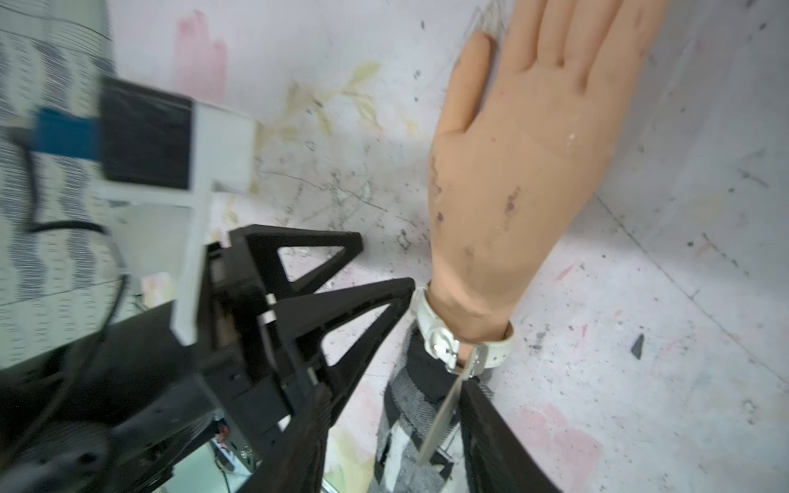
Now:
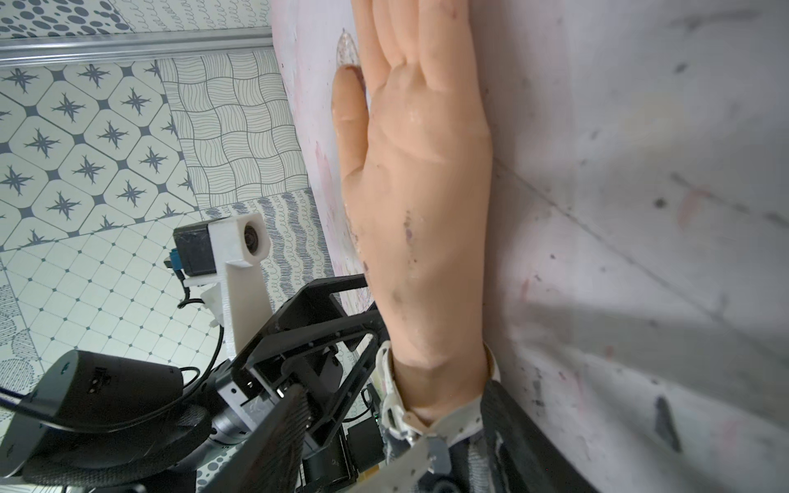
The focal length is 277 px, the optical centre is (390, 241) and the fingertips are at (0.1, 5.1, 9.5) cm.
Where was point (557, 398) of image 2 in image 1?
[557, 342]
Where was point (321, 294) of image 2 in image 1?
[269, 247]
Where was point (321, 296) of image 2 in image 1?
[269, 249]
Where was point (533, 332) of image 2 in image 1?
[558, 301]
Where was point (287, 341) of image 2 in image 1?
[325, 308]
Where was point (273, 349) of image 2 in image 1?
[312, 318]
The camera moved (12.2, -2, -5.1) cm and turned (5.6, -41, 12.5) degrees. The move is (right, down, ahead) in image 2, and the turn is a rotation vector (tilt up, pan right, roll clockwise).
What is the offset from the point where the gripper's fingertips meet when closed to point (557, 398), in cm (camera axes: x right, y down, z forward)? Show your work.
In image 1: (557, 342)
Lens distortion: small
With the camera's turn undone = (557, 342) rotated by (-5.6, 41, -12.5) degrees = (1441, 449)
Shift in x = 1441 - 557 = 884 px
Pixels from centre = 1441 - 390 = 1051 px
Depth = (focal length · move right - pixels from centre · move ahead) / shift = (277 · 12.2 - 1051 · (-5.1)) / 884 = (3379.4 - (-5360.1)) / 884 = 8739.5 / 884 = 9.9 cm
Right of the camera ≈ 6.0 cm
Down from the camera ≈ 5.3 cm
Offset = (right, down, depth) - fingertips = (6.0, 5.3, 9.9) - (0.1, 5.1, 9.5) = (5.9, 0.2, 0.4) cm
Is that point where the fingertips would close? no
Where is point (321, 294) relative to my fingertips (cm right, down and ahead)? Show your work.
In image 1: (269, 247)
Lens distortion: small
With the camera's turn undone = (269, 247) rotated by (-5.6, 41, -12.5) degrees = (483, 278)
Shift in x = 483 - 321 = 162 px
Pixels from centre = 483 - 390 = 93 px
Depth = (focal length · move right - pixels from centre · move ahead) / shift = (277 · 12.2 - 93 · (-5.1)) / 162 = (3379.4 - (-474.3)) / 162 = 3853.7 / 162 = 23.8 cm
Right of the camera ≈ -6.0 cm
Down from the camera ≈ 4.3 cm
Offset = (right, down, depth) - fingertips = (-6.0, 4.3, 23.8) - (0.1, 5.1, 9.5) = (-6.1, -0.8, 14.3) cm
Is that point where the fingertips would close? no
